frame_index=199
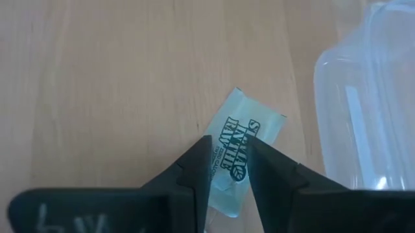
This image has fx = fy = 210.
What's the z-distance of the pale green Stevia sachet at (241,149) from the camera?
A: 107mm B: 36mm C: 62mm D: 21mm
A
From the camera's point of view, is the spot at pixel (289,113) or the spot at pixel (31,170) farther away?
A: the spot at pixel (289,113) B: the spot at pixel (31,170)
A
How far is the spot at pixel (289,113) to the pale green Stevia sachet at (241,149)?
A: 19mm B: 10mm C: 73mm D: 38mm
D
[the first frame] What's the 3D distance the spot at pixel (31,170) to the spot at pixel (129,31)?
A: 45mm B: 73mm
B
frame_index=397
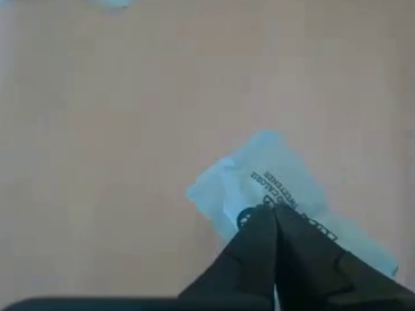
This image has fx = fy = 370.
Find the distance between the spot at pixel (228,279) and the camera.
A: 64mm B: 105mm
A
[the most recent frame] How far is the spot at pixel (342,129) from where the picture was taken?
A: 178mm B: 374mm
A
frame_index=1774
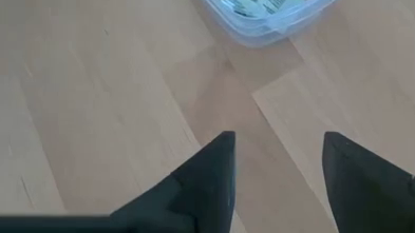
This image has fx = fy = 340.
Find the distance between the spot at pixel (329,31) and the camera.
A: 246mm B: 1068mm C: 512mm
A
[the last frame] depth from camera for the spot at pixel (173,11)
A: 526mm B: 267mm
B
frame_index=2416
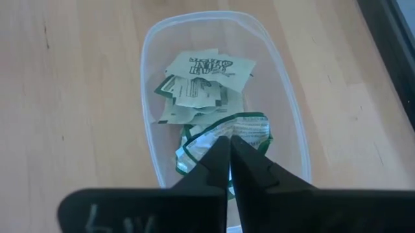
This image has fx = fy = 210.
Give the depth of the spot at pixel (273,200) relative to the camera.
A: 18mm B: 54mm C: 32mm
B
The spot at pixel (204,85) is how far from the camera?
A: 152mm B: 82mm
A
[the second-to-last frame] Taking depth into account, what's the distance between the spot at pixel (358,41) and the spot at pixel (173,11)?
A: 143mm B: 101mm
A
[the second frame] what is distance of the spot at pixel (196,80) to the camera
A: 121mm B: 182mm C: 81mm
B
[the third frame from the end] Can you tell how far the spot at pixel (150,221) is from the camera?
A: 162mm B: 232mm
A
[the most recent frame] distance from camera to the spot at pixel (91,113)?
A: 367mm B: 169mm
B
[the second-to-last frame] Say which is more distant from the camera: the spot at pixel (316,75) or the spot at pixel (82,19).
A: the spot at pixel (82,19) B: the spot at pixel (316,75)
A
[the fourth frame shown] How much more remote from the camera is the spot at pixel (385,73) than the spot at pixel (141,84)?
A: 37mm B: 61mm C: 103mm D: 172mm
A
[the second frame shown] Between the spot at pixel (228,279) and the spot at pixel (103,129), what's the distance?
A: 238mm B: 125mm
B
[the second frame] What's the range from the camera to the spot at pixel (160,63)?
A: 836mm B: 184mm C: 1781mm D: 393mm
B
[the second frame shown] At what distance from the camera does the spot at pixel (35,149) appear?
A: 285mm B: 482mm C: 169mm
C
